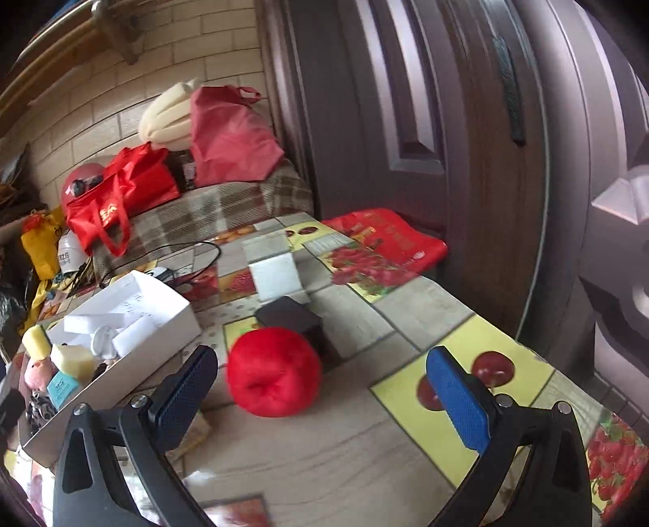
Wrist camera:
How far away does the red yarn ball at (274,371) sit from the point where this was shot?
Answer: approximately 14.5 cm
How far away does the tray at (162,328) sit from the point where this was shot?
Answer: approximately 21.6 cm
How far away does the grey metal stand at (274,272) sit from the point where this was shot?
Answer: approximately 31.0 cm
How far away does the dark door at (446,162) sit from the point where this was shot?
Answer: approximately 44.2 cm
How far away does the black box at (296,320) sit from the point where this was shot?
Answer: approximately 21.3 cm
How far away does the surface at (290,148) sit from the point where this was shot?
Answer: approximately 74.5 cm
